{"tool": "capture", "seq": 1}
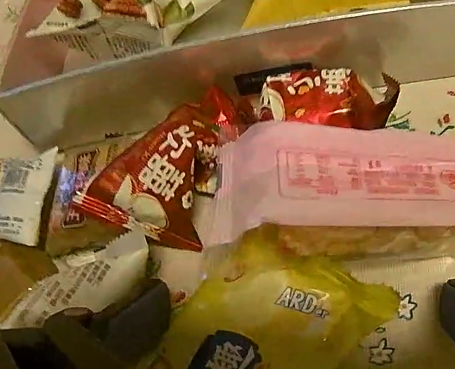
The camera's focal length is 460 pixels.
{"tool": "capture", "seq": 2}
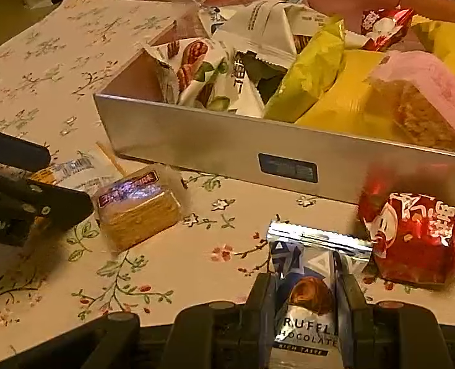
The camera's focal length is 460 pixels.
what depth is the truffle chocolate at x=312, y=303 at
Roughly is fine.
129 mm
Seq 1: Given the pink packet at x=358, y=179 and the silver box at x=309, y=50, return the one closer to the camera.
The pink packet
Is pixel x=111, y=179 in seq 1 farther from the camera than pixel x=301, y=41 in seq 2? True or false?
False
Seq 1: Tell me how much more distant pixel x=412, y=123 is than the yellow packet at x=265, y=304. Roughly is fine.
42 mm
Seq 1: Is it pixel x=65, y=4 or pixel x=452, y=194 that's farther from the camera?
Pixel x=65, y=4
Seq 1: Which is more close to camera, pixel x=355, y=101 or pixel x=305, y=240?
Pixel x=305, y=240
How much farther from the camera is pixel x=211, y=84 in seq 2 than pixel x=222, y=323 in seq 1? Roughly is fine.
135 mm
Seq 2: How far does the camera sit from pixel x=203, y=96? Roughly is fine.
274 mm
